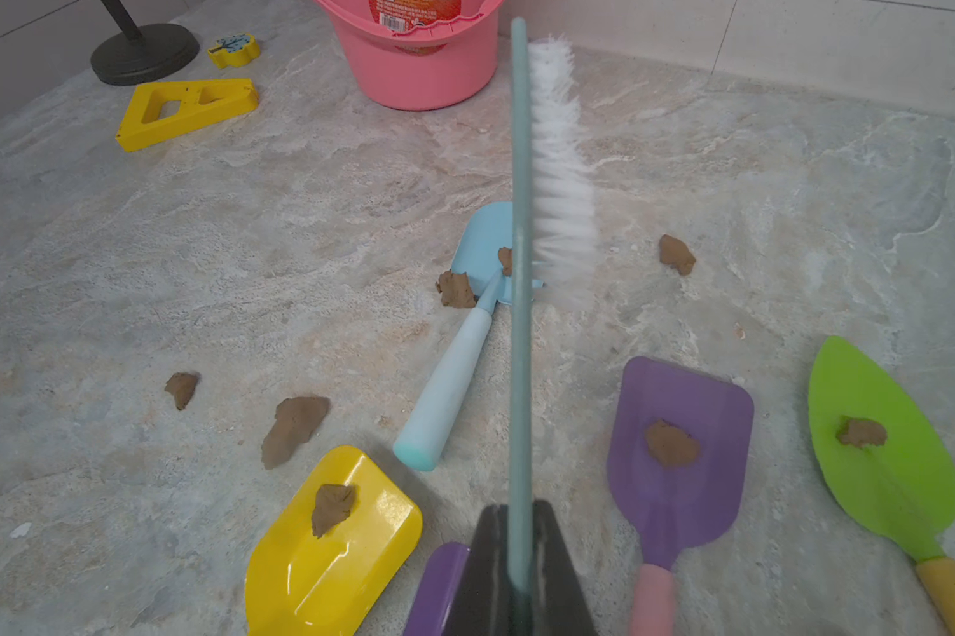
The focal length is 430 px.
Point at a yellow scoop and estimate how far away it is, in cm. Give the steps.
Pixel: (313, 584)
Endpoints: (275, 521), (379, 594)
Span in pixels = √((379 − 275)² + (594 − 521)²) = 127 px
Real span ≈ 6.5 cm
Distance = focal length × real span / span in pixels = 430 × 6.5 / 127 = 22.0 cm
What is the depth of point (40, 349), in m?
0.309
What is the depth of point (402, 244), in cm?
34.9
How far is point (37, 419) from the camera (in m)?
0.278
